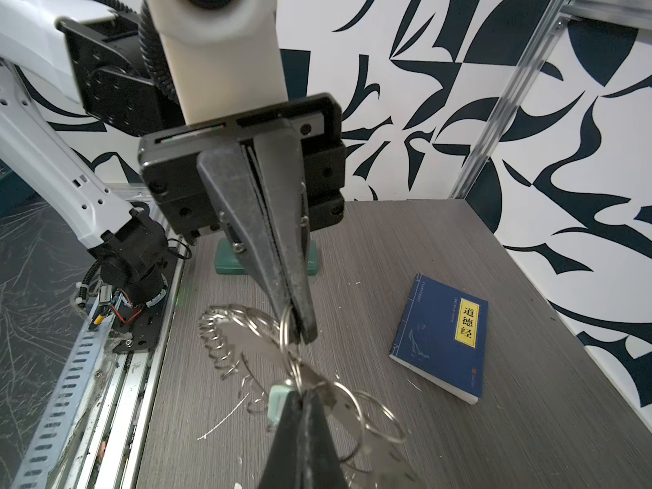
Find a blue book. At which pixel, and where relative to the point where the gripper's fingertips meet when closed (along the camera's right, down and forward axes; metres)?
(441, 335), offset (0.200, 0.092, 0.380)

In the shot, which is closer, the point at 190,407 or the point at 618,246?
the point at 190,407

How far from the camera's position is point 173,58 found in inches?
3.91

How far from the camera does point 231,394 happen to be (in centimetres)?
37.3

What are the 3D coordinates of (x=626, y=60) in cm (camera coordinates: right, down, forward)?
(48.4, -28.0, 49.6)

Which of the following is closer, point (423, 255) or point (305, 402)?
point (305, 402)

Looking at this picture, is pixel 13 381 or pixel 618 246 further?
pixel 618 246

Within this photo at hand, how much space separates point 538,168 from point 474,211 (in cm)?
18.3

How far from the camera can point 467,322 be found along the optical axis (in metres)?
0.497

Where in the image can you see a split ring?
[284,325]

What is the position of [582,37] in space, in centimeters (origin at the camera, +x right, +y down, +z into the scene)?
(46.7, -35.7, 55.3)

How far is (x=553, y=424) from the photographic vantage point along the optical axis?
0.424m

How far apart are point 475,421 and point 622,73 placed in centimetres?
57.5

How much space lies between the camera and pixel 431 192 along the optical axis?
33.07 inches

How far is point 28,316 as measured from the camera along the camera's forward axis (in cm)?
38.7

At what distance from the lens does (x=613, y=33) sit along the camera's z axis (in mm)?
511

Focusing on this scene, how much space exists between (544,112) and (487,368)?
0.511 meters

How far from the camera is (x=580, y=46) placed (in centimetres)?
55.6

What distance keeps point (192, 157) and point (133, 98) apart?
0.129m
